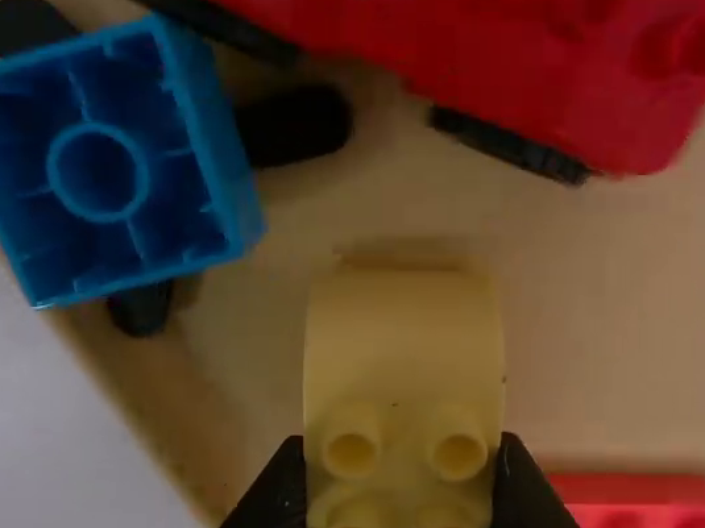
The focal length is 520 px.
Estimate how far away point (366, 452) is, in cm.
7.9
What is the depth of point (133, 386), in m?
0.101
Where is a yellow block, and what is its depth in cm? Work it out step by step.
Pixel: (405, 341)
Edge pixels: (303, 401), (504, 405)
Size in the image = √((504 − 303)² + (405 − 401)²) = 201 px
Actual size ≈ 3.1 cm
Depth = focal length × actual size ÷ size in the image = 520 × 3.1 ÷ 201 = 8.0 cm
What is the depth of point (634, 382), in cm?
10.9
